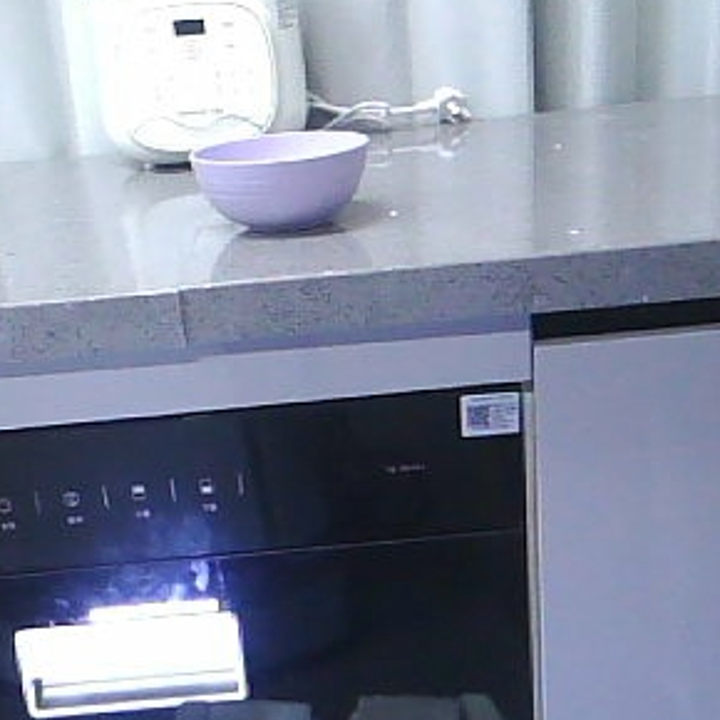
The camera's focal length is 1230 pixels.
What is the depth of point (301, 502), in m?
0.865
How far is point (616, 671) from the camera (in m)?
0.919
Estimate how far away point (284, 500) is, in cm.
86.4
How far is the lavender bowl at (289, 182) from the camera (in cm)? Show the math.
Actual size: about 11.6 cm
Edge pixels: (201, 190), (360, 176)
Size in pixels = sqrt((360 - 201)^2 + (190 - 176)^2) = 160 px
Distance from the camera = focal length * actual size / size in pixels = 1230 * 11.6 / 160 = 89.2 cm
